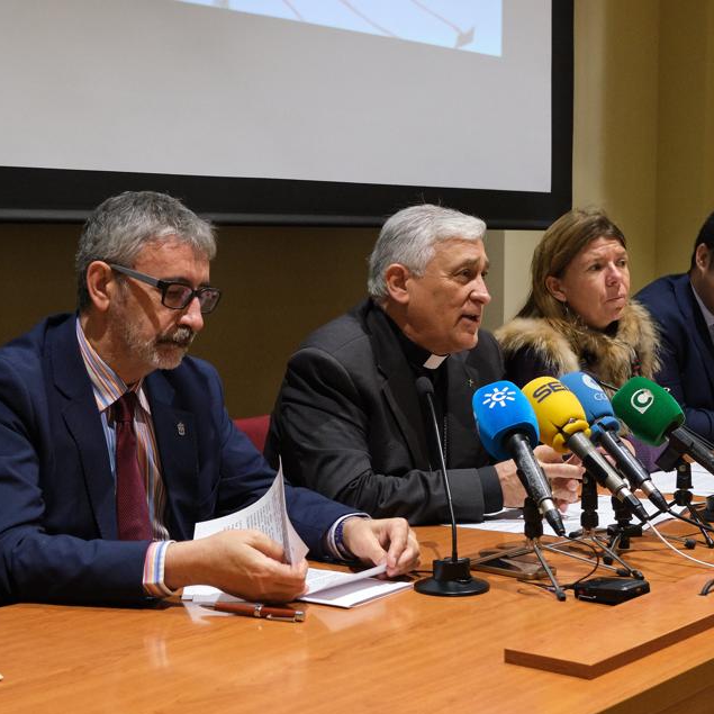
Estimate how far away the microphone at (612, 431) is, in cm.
219.9
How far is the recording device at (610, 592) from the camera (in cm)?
199.7
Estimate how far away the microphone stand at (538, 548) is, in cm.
200.8
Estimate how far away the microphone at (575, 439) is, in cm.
208.6
